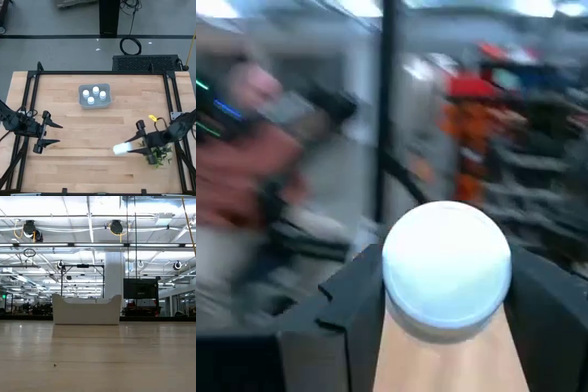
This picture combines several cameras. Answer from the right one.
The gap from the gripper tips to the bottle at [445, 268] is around 19mm.
